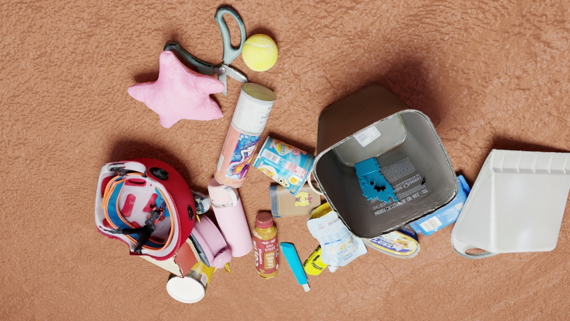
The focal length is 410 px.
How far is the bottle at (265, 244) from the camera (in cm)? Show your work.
Opposite edges: (263, 210), (268, 278)
Real size parallel to the image plane ≈ 16.4 cm
Apparent size = sqrt((268 - 263)^2 + (278 - 210)^2) = 68 px
Depth = focal length * real size / apparent size = 410 * 16.4 / 68 = 98.9 cm
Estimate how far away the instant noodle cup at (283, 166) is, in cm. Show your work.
Opposite edges: (258, 152), (307, 177)
Real size parallel to the image plane ≈ 11.3 cm
Apparent size = sqrt((307 - 258)^2 + (177 - 152)^2) = 55 px
Depth = focal length * real size / apparent size = 410 * 11.3 / 55 = 84.2 cm
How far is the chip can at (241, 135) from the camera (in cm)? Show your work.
Opposite edges: (260, 85), (229, 186)
Real size parallel to the image plane ≈ 21.5 cm
Apparent size = sqrt((260 - 229)^2 + (186 - 85)^2) = 106 px
Depth = focal length * real size / apparent size = 410 * 21.5 / 106 = 83.2 cm
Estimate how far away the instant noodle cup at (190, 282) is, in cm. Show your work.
Opposite edges: (201, 261), (182, 302)
Real size parallel to the image plane ≈ 11.3 cm
Apparent size = sqrt((201 - 182)^2 + (302 - 261)^2) = 45 px
Depth = focal length * real size / apparent size = 410 * 11.3 / 45 = 103.0 cm
